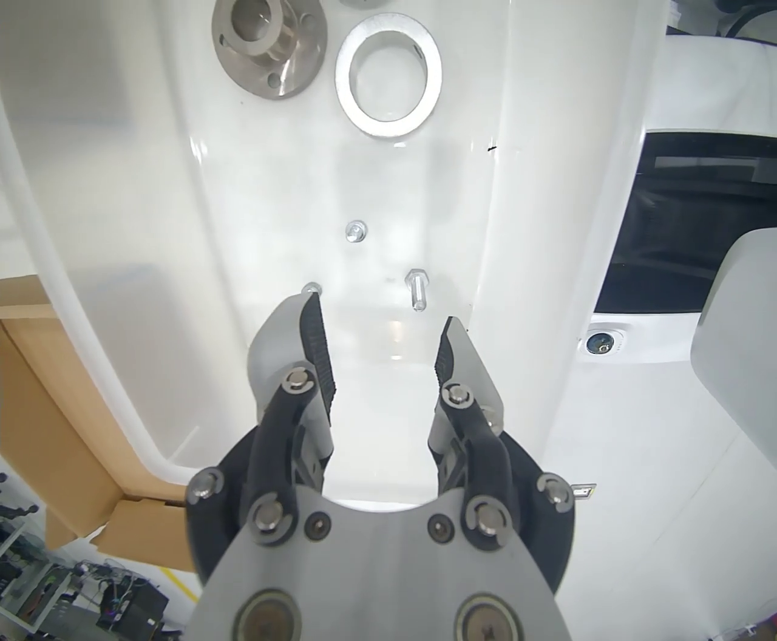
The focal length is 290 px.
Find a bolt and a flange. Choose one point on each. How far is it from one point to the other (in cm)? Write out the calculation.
Bolt: at (417, 288), depth ≈ 19.1 cm
Flange: at (268, 45), depth ≈ 12.1 cm
Offset in the image plane ≈ 12.5 cm
Depth offset = 19.1 − 12.1 = 7.0 cm
Straight-line distance = √(offset in the image plane² + depth offset²) = √(12.5² + 7.0²) = 14.3 cm
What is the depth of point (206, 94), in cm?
15.0
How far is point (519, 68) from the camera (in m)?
0.133
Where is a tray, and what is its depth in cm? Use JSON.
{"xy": [395, 181], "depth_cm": 16.4}
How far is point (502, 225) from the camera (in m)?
0.170
